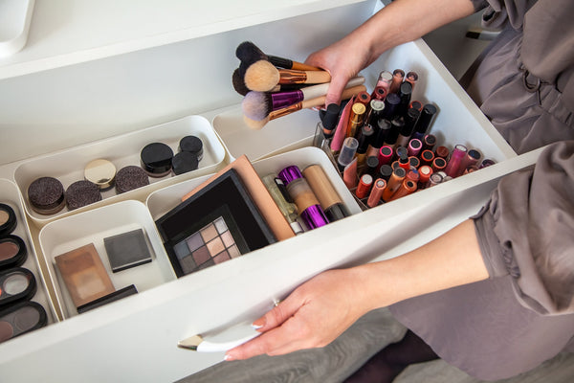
I want to know how far the white plastic tray located at (120,158) is from the camera. Tell me briefly.
Roughly 1.151 m.
How far does the camera sit from the eyeshadow palette located at (213,226)? Tell me briefly.
It's about 1.041 m away.
From where this photo was taken, how far away is the makeup brush located at (284,99)? Tell me briefly.
About 1.074 m.
The round compact located at (46,195) is how far from the camera? Tell me briefly.
Roughly 1.077 m.
How much distance separates the camera from the point at (16,28)? Tell me briefly.
Somewhere near 0.940 m.
